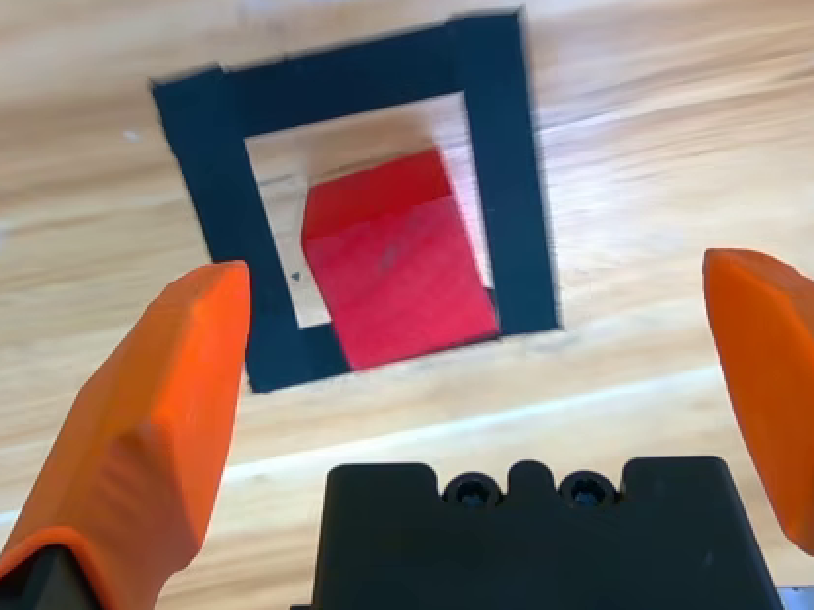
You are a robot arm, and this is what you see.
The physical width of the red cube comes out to 3.9cm.
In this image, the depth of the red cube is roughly 18.8cm.
